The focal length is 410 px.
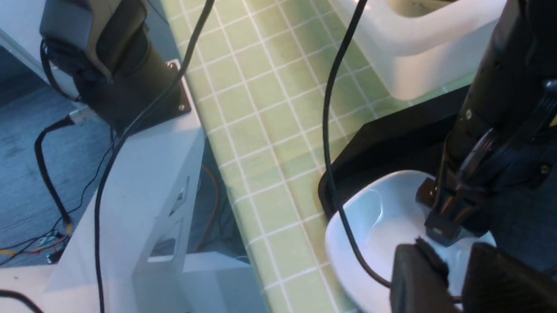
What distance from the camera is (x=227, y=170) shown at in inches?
18.15

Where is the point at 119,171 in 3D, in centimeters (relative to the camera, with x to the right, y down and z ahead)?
(-19.8, 1.8, 52.3)

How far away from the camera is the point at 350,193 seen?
0.417m

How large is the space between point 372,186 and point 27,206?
1344 mm

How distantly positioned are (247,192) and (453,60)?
0.244 metres

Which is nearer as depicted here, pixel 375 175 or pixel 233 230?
pixel 375 175

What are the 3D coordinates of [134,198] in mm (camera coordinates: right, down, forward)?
(-182, 53, 526)

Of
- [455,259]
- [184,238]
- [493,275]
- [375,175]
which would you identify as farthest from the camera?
[184,238]

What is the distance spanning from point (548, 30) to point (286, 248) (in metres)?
0.289

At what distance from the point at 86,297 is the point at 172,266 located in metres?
0.124

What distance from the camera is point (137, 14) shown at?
1.353 feet

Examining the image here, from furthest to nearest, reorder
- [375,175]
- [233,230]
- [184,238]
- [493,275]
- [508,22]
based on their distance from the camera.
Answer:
[233,230] > [184,238] > [375,175] > [508,22] > [493,275]

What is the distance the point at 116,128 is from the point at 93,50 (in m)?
0.130

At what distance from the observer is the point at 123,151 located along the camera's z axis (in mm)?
521

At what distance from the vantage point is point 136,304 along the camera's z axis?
0.527 m

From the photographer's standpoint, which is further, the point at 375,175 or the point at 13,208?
the point at 13,208

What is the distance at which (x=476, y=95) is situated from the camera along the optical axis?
0.254 m

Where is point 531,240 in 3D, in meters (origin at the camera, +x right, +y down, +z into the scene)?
(0.228, 0.075, 0.365)

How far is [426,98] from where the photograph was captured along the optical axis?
44.1 cm

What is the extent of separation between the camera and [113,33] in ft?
1.310

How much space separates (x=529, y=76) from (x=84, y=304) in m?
0.541

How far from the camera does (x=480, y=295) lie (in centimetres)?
10.1
